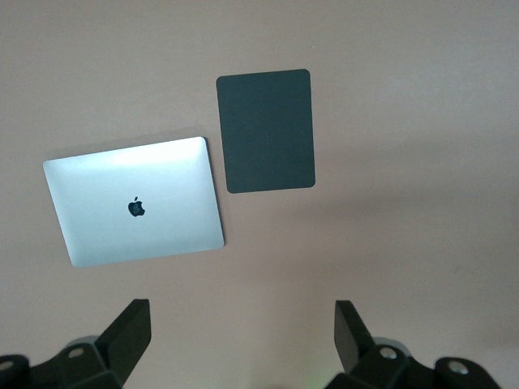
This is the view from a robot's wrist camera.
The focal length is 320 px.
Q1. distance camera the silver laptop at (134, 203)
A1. 584 millimeters

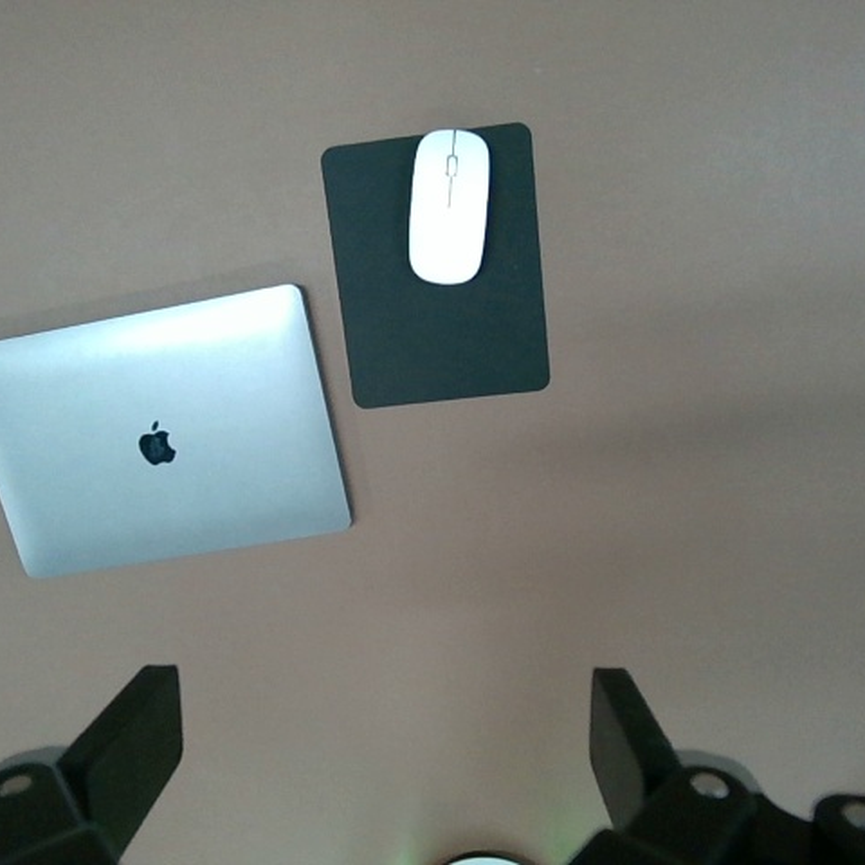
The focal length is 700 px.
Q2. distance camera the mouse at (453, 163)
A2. 520 millimeters

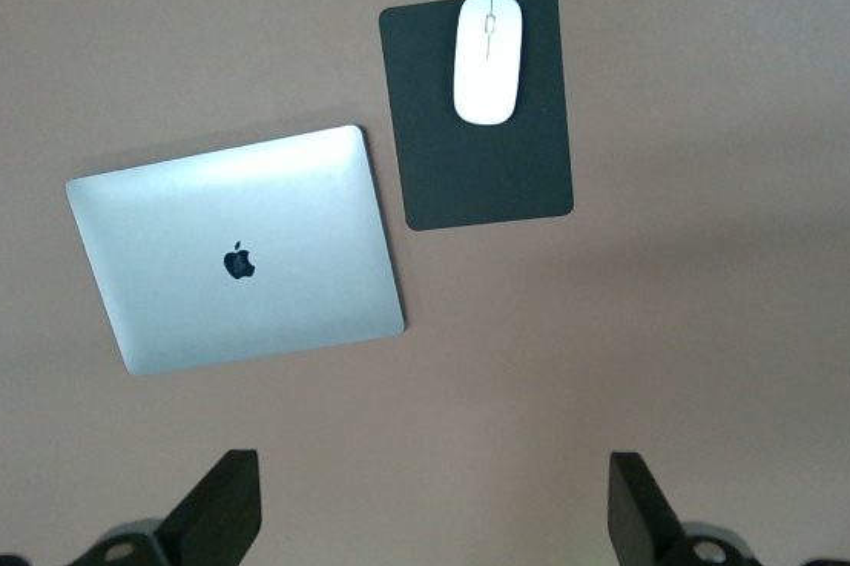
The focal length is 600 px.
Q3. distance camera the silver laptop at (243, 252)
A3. 591 millimeters

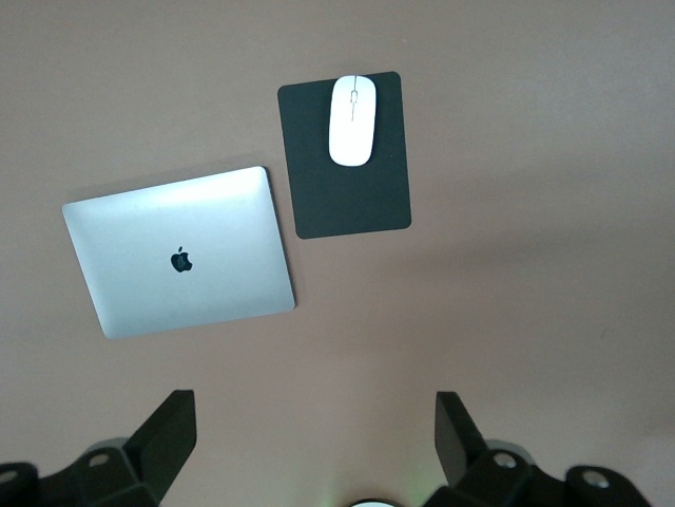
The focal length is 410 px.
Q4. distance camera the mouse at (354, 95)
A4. 520 millimeters

